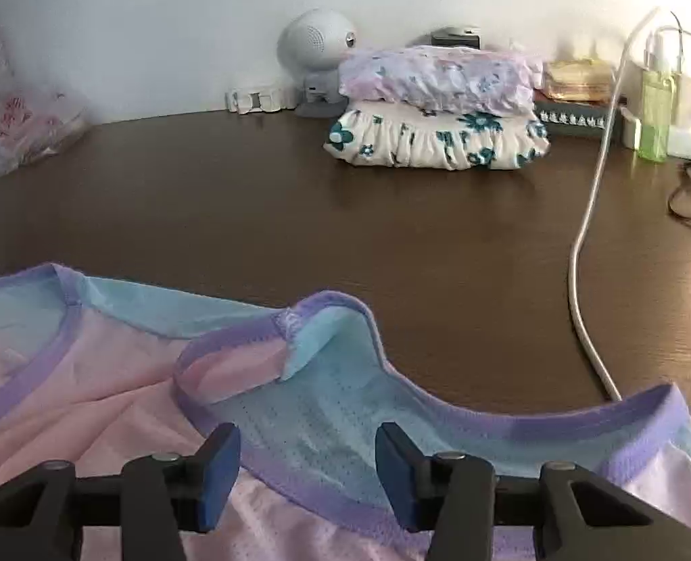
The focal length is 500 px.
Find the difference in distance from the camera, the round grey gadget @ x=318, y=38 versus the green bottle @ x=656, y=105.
approx. 5.6 in
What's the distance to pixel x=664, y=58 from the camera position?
approx. 15.1 in
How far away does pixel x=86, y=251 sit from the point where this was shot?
approx. 13.5 in
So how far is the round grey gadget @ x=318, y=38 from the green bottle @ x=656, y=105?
approx. 14.7 in
